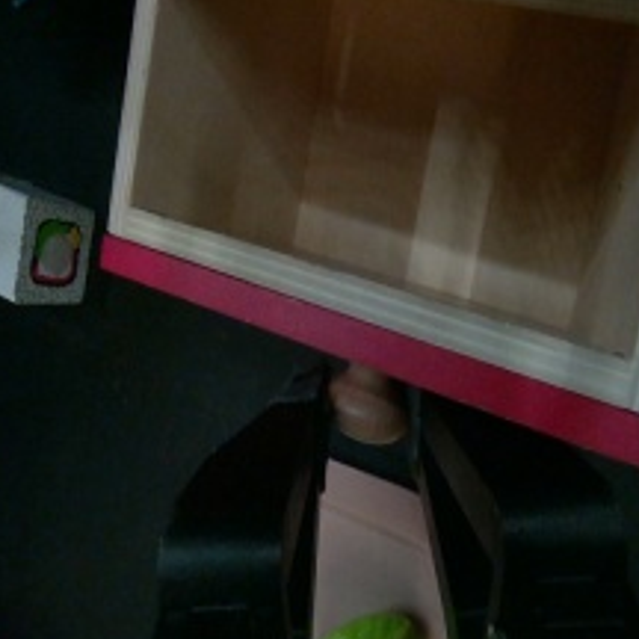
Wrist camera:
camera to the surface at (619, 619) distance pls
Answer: about 6.5 centimeters
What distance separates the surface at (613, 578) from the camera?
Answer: about 6.9 centimeters
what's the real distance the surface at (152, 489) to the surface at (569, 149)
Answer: about 20.5 centimeters
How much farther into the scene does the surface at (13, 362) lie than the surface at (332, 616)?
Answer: about 7.6 centimeters
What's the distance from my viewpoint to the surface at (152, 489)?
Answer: about 22.4 centimeters
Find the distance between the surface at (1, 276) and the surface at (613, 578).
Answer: about 23.9 centimeters
